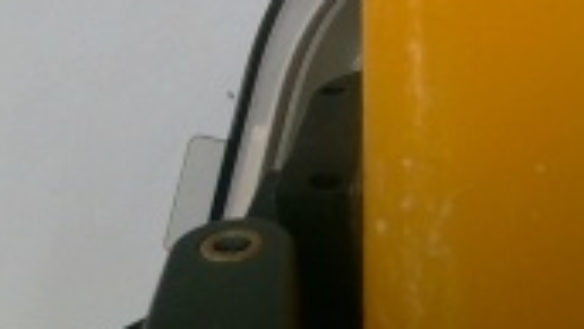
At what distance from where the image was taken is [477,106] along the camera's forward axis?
0.071 meters

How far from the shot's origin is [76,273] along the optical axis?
20.0 cm

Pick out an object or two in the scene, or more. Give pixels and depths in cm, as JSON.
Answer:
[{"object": "orange block", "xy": [534, 191], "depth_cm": 6.9}]

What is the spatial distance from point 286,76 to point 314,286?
5.3 centimetres

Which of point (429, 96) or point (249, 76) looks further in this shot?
point (249, 76)

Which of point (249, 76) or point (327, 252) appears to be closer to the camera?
point (327, 252)

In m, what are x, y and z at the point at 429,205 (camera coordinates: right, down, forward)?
(0.013, 0.004, 0.071)

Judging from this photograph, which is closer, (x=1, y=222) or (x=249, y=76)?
(x=249, y=76)

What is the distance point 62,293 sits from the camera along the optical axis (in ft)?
0.656

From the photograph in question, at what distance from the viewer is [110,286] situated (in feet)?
0.648

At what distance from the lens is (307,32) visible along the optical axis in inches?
5.28

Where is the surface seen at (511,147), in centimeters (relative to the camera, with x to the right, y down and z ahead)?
(2.2, -0.2, 7.0)

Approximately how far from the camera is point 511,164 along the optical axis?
0.070 meters

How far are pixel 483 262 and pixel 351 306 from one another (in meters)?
0.020

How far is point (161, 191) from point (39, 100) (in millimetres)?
42

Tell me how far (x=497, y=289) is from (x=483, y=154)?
0.043ft

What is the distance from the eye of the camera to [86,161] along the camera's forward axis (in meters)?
0.204

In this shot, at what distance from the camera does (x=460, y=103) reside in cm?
7.2
